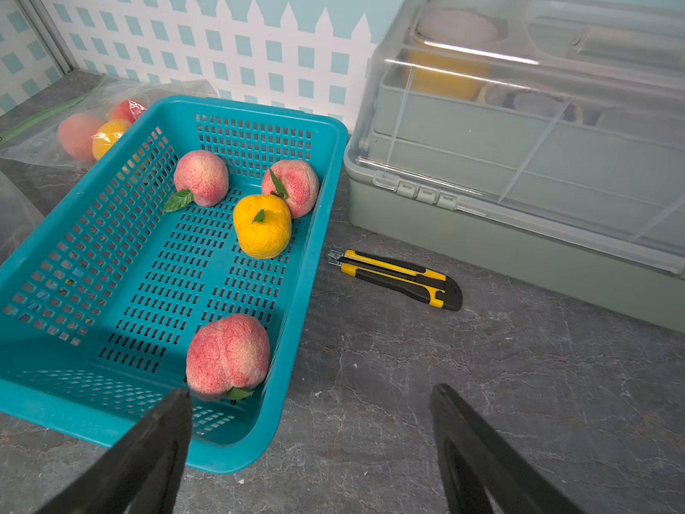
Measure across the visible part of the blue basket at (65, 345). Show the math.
True size ~ 37.7 cm
Opposite edges: (92, 441), (176, 96)
Size in pixels = sqrt((176 - 92)**2 + (441 - 96)**2) = 355 px
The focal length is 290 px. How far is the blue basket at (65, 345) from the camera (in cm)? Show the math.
Depth = focal length * true size / size in pixels = 290 * 37.7 / 355 = 30.8 cm
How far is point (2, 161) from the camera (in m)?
0.487
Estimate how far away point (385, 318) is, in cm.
33.5
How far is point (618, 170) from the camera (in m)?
0.236
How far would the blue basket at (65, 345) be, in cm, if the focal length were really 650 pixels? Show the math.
Depth = focal length * true size / size in pixels = 650 * 37.7 / 355 = 69.0 cm
